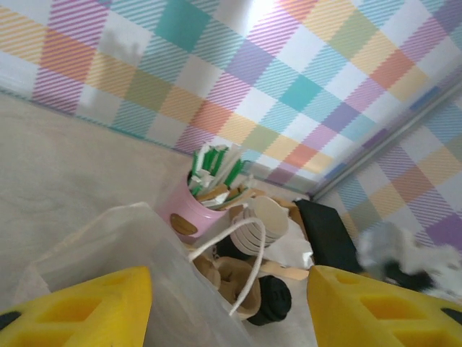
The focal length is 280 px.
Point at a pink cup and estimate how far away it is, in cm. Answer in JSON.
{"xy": [182, 211], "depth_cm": 50.6}
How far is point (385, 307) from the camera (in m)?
0.071
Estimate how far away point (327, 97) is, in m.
0.774
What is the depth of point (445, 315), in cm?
6.1
